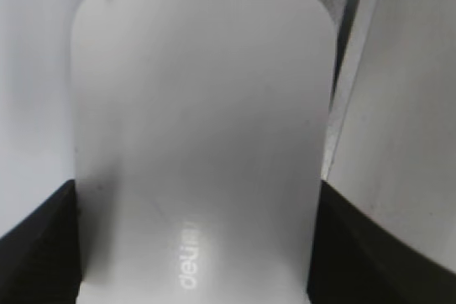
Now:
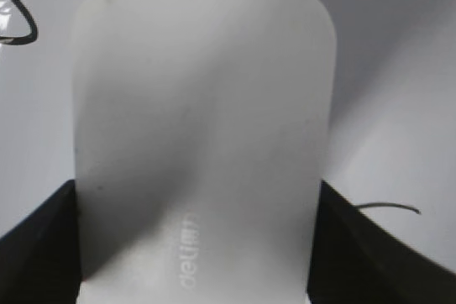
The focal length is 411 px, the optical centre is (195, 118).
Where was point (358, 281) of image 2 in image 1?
on the gripper
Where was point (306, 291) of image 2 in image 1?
on the gripper
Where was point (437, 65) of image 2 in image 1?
out of view
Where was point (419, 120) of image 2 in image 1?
out of view
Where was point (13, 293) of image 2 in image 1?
on the gripper
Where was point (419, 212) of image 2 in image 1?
out of view
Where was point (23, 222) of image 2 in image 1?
on the gripper
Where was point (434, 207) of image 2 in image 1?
out of view
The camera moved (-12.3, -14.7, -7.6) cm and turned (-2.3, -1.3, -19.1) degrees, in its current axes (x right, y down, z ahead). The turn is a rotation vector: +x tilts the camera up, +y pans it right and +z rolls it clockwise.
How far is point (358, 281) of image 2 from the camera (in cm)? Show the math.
Same point in image 1: it moves with the camera, so can't triangulate
Depth by eye ≈ 8.0 cm
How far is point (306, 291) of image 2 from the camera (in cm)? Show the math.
Same point in image 1: it moves with the camera, so can't triangulate
Depth by eye ≈ 11.0 cm
